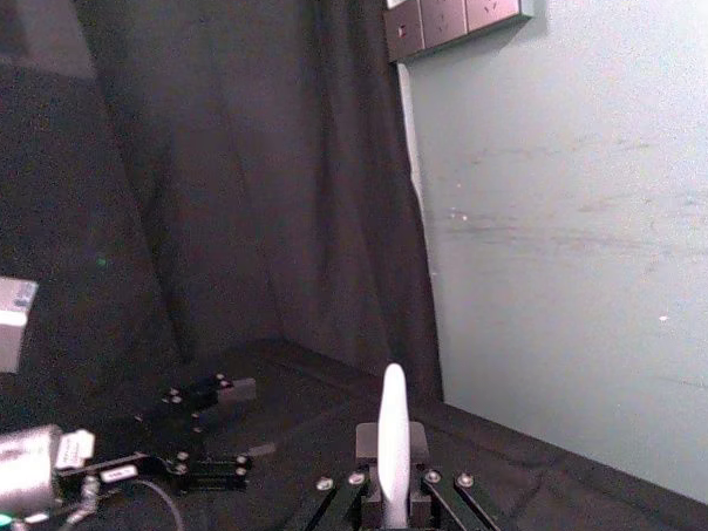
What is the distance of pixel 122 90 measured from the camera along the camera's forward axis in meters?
0.716

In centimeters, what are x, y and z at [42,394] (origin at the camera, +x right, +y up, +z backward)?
(-49.6, -20.6, -73.3)

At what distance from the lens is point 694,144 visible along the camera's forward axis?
0.563 metres

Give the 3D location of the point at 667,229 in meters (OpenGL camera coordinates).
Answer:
(0.419, 0.049, -0.608)

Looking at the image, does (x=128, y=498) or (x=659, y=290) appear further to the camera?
(x=659, y=290)

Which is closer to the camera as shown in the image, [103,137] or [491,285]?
[103,137]

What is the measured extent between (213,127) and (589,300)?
67.8cm

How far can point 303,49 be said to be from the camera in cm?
82.3

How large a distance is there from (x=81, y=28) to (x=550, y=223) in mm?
768

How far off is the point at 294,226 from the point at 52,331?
1.420ft

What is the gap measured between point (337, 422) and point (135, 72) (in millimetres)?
612

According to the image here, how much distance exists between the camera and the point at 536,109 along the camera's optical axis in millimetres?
703

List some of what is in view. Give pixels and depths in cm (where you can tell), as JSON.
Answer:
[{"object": "white spoon", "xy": [392, 433]}, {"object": "black curtain", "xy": [240, 157], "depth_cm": 82.0}]

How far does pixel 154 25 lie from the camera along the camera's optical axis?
72.1 cm

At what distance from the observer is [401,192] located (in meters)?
0.891

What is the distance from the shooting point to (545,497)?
39.6cm

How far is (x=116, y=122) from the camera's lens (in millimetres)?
719

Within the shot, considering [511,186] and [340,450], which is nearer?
[340,450]
